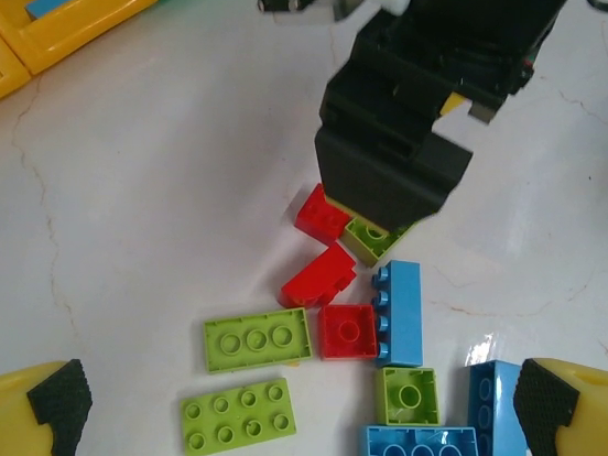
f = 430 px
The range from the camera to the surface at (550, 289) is 32 centimeters.
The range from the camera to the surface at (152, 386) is 26 centimeters.
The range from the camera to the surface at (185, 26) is 38 centimeters.
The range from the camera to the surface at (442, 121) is 37 centimeters.
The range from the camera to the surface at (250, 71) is 36 centimeters.
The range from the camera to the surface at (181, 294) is 28 centimeters.
